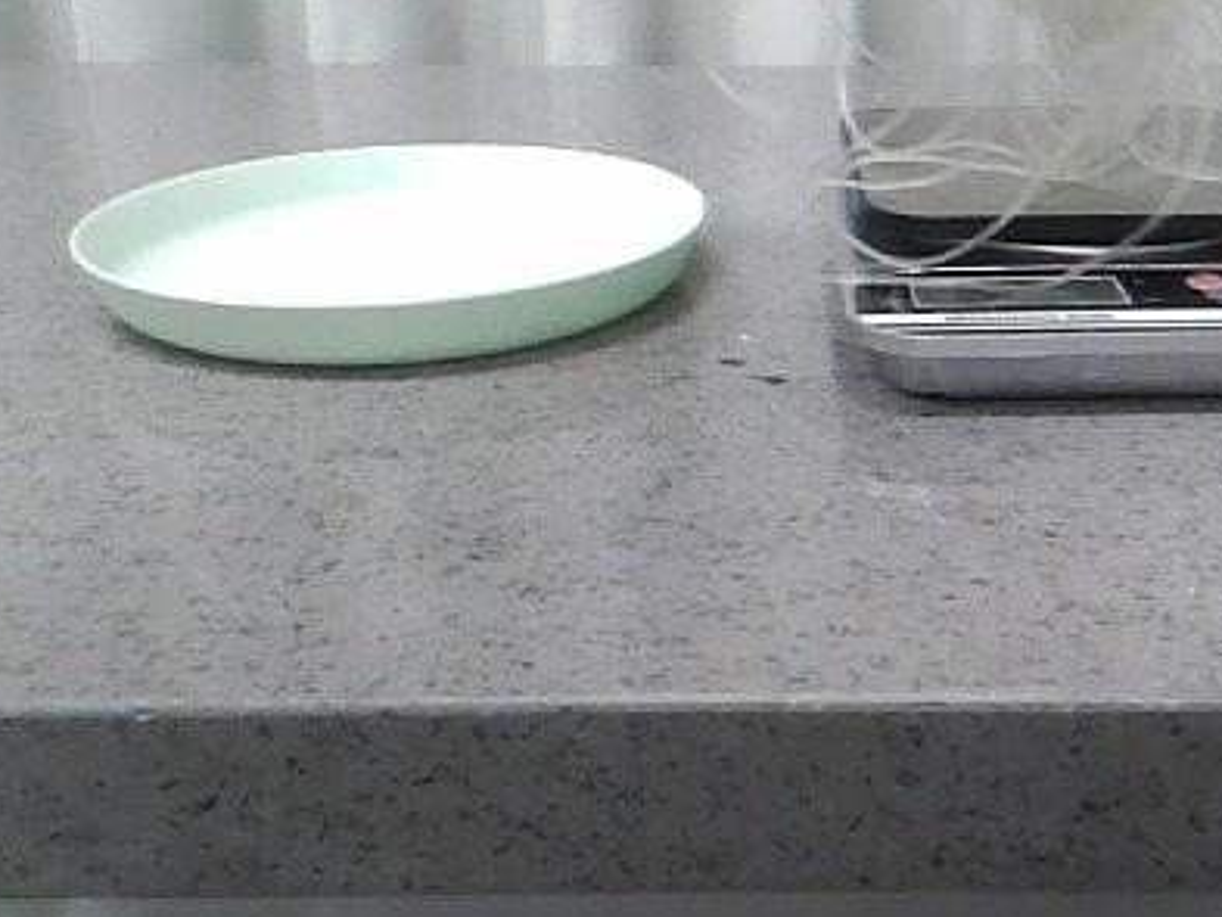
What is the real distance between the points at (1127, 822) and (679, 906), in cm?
8.8
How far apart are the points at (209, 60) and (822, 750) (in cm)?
75.7
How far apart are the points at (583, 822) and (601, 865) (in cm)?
1.0
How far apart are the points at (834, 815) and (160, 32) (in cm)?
75.4
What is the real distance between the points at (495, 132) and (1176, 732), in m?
0.770
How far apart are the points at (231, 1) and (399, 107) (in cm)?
12.7
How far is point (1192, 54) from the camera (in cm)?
91.2
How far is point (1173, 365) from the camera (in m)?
0.363
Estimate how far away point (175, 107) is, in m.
0.865
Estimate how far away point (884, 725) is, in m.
0.258
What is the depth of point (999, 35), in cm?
89.3
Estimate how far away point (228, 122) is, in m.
0.890
